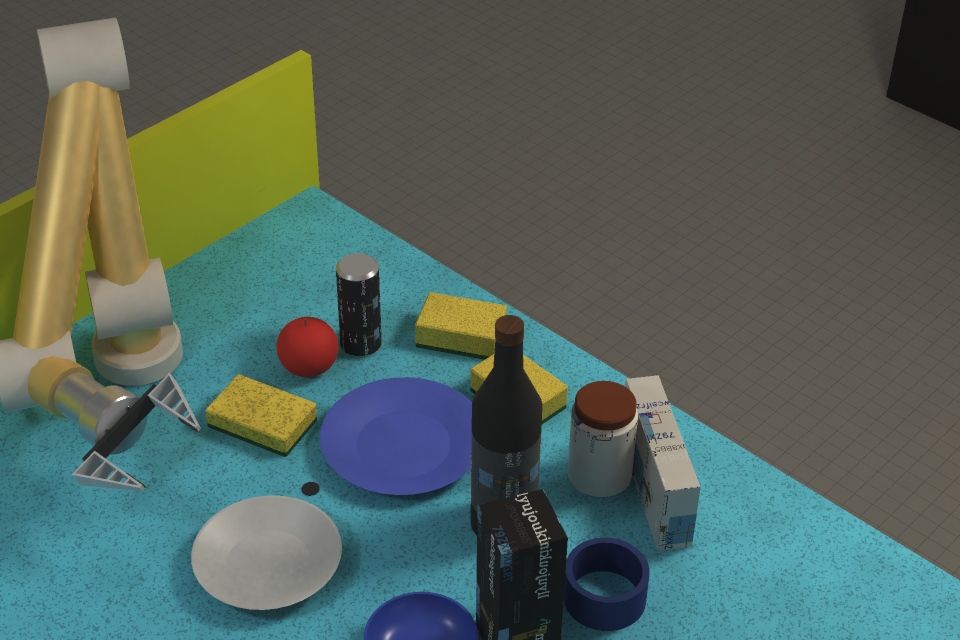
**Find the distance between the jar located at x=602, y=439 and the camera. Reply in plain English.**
Estimated at 1.85 metres.

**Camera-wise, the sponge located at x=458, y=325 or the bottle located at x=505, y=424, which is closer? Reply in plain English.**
The bottle is nearer the lens.

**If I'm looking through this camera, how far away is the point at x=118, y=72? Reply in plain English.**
Estimated at 1.91 metres.

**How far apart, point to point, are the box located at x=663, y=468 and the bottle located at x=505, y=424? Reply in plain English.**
I get 0.20 metres.

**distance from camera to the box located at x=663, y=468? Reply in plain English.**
1.82 metres or so.

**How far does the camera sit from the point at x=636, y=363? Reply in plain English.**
Maybe 3.31 metres.

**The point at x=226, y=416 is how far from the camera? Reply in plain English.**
1.97 metres, roughly.

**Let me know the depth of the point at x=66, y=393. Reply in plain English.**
I'd estimate 1.87 metres.

